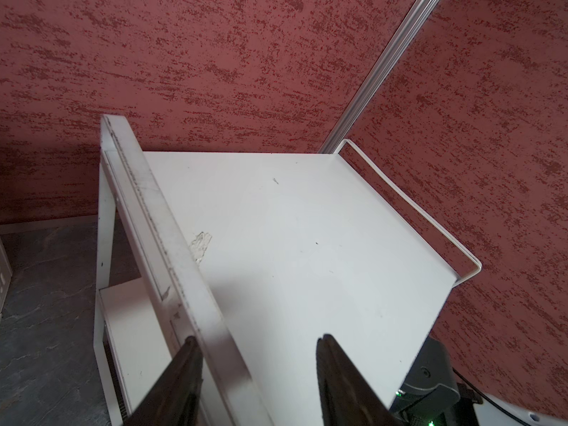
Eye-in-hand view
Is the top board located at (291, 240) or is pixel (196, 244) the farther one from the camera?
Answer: the top board located at (291, 240)
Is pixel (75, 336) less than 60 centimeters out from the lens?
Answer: yes
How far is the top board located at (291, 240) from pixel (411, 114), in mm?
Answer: roughly 647 millimeters
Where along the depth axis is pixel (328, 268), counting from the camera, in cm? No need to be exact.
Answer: roughly 18 centimeters
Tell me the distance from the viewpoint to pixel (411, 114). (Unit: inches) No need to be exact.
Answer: roughly 27 inches
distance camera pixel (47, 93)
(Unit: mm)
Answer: roughly 299 millimeters
